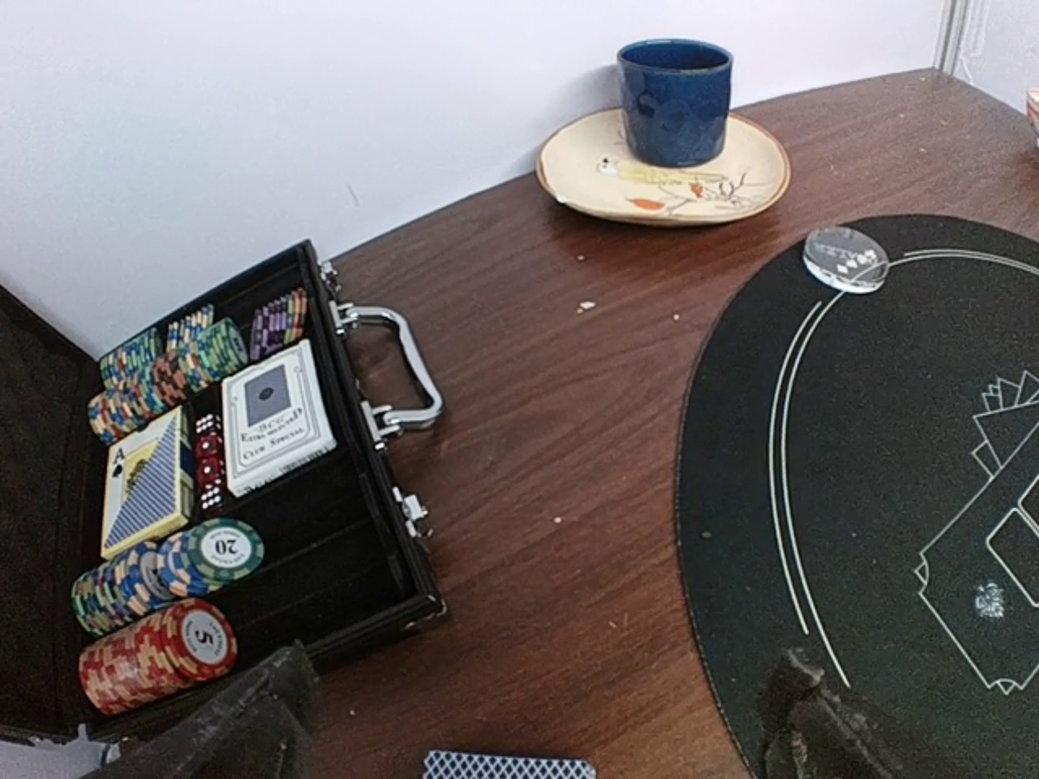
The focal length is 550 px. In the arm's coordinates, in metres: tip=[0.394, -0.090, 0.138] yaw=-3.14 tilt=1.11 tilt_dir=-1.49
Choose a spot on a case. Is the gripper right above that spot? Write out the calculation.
Case: at (344, 583)
Going straight down, the gripper lands at: (587, 735)
Offset right in the picture ≈ -0.109 m
Offset up in the picture ≈ 0.066 m
Picture right, in the arm's axes = (cos(yaw), sin(yaw)) = (cos(-3.14), sin(-3.14)) = (-1.000, -0.002)
Picture up, in the arm's axes = (-sin(yaw), cos(yaw)) = (0.002, -1.000)
Move = offset right × picture right + offset up × picture up = -0.109 × (-1.000, -0.002) + 0.066 × (0.002, -1.000) = (0.109, -0.066) m
New position = tip + move = (0.394, -0.090) + (0.109, -0.066) = (0.503, -0.156) m
Length of the move = √(0.109² + (-0.066)²) = 0.127 m
Lined up (within 0.02 m)? 0.127 ≥ 0.02, so no
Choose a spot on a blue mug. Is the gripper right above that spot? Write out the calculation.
Blue mug: at (676, 81)
Going straight down, the gripper lands at: (587, 735)
Offset right in the picture ≈ 0.095 m
Offset up in the picture ≈ 0.369 m
Picture right, in the arm's axes = (cos(yaw), sin(yaw)) = (cos(-3.14), sin(-3.14)) = (-1.000, -0.002)
Picture up, in the arm's axes = (-sin(yaw), cos(yaw)) = (0.002, -1.000)
Move = offset right × picture right + offset up × picture up = 0.095 × (-1.000, -0.002) + 0.369 × (0.002, -1.000) = (-0.094, -0.369) m
New position = tip + move = (0.394, -0.090) + (-0.094, -0.369) = (0.300, -0.459) m
Length of the move = √((-0.094)² + (-0.369)²) = 0.381 m
Lined up (within 0.02 m)? 0.381 ≥ 0.02, so no
